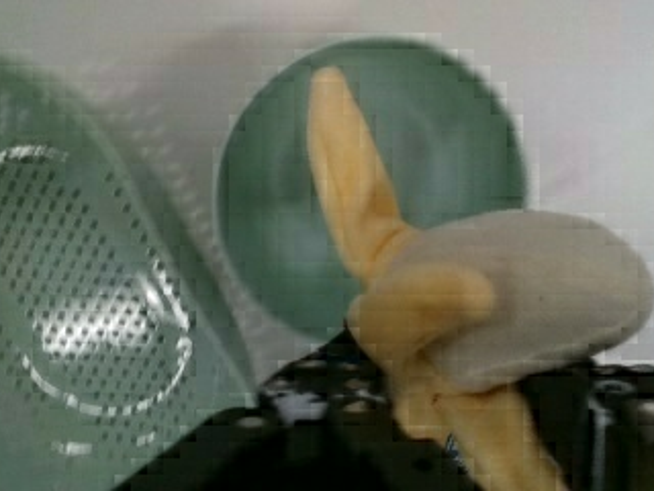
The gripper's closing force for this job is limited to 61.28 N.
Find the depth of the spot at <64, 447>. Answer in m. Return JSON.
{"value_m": 0.286}
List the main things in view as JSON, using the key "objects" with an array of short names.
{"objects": ["green colander", "round green bowl", "plush peeled banana", "black gripper", "white table surface"]}
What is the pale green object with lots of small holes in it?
It looks like a colander or strainer.
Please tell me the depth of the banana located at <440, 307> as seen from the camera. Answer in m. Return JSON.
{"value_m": 0.138}
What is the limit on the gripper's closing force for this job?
The gripper's closing force is limited to 61.28 N.
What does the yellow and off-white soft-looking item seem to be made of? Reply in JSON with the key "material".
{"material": "fabric"}
